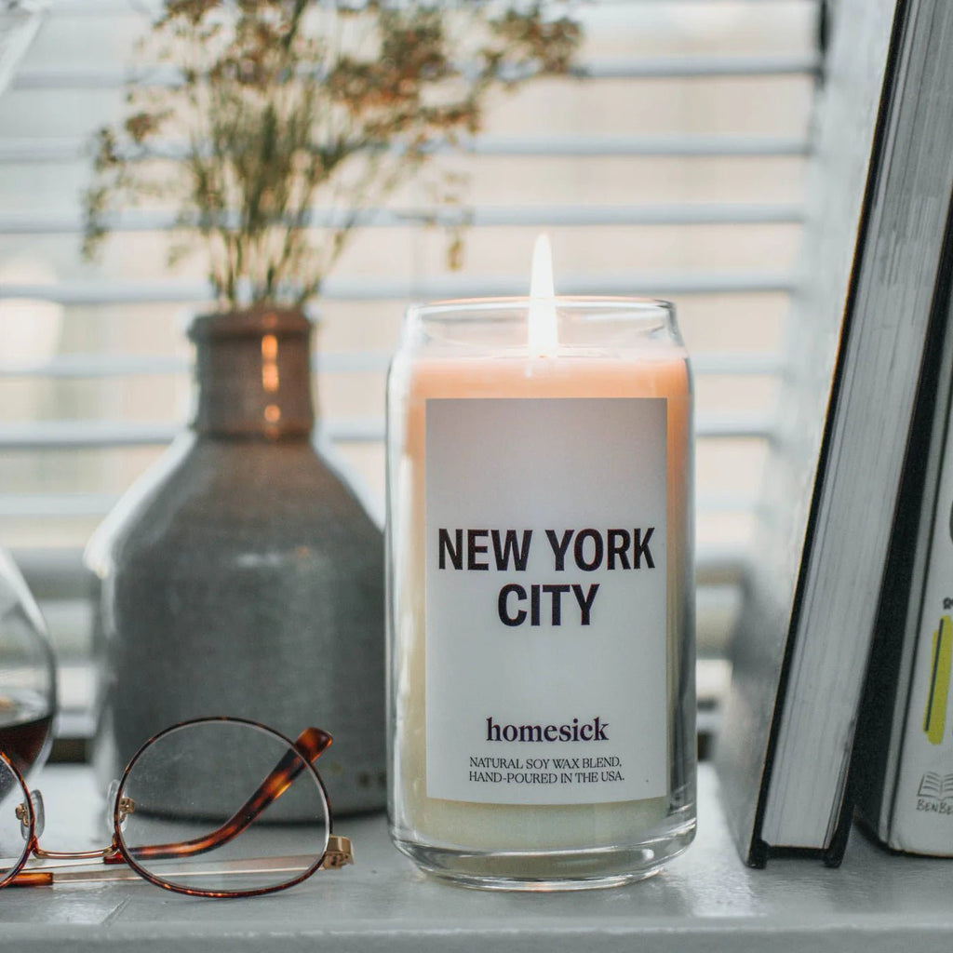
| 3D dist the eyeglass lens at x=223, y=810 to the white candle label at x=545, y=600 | 11.1 centimeters |
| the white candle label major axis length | 9.2 centimeters |
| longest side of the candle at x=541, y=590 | 14.6 centimeters |
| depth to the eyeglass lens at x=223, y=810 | 47.7 centimeters |
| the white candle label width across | 5.4 centimeters |
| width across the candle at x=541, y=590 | 6.8 centimeters |
